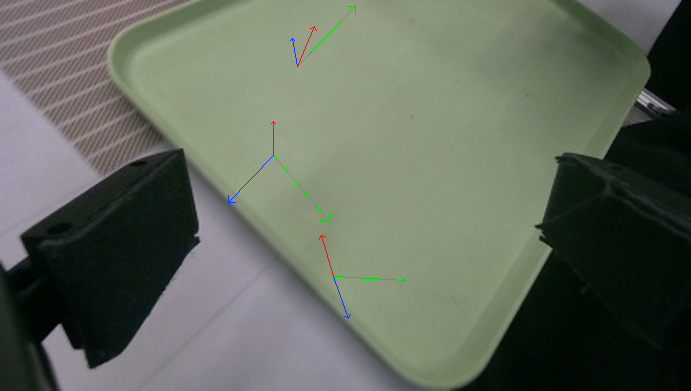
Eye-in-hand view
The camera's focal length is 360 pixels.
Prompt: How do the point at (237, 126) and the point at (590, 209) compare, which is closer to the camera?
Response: It's the point at (590, 209).

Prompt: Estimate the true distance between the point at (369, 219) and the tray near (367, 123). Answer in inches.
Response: I'd say 2.6 inches.

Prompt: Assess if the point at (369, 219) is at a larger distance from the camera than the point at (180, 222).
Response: yes

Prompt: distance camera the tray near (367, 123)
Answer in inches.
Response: The camera is 9.0 inches from the tray near (367, 123).

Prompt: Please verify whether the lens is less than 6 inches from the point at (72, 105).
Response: no

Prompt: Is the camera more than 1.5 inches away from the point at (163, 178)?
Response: yes

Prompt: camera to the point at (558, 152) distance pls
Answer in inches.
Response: Around 10.3 inches.

